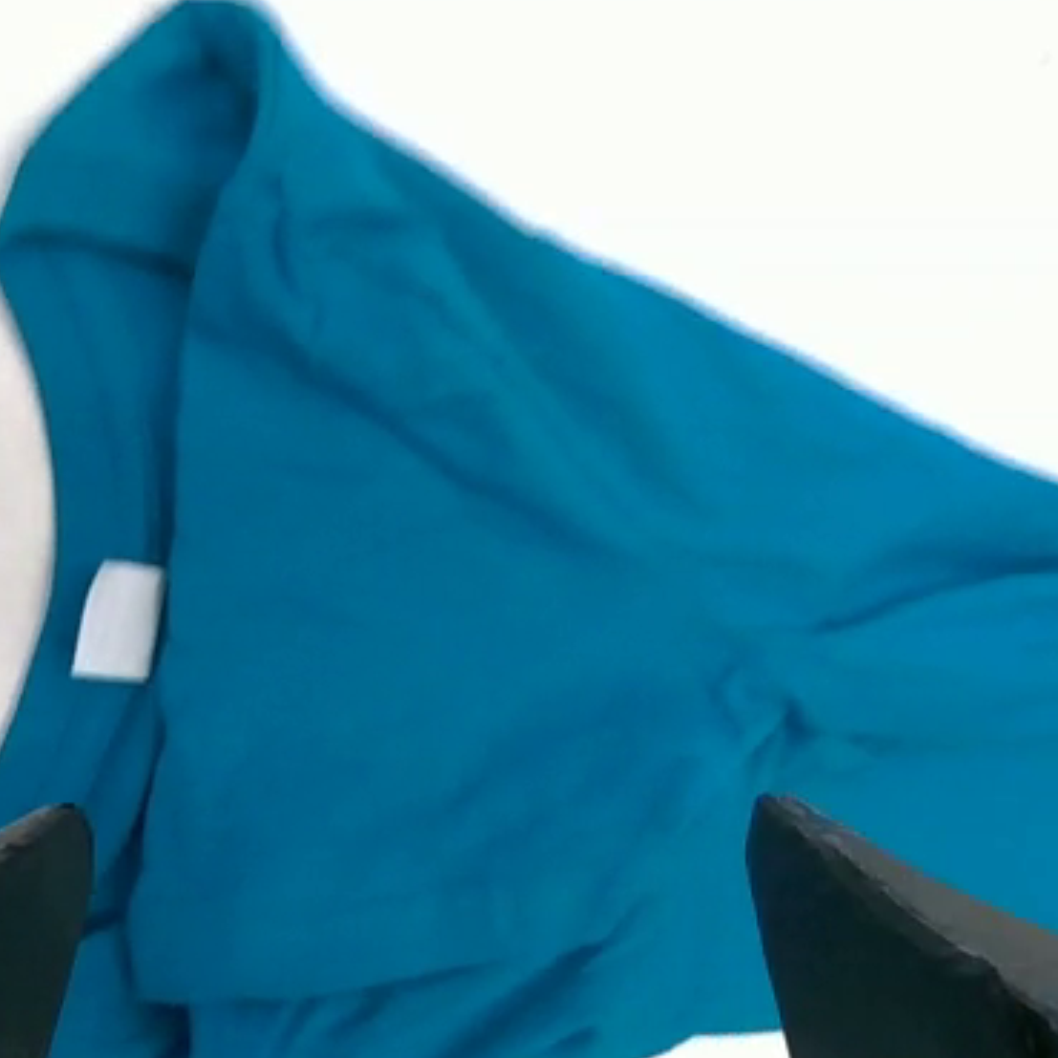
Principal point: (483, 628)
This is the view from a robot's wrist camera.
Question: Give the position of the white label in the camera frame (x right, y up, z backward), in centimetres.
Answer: -8.1, 0.5, -25.3

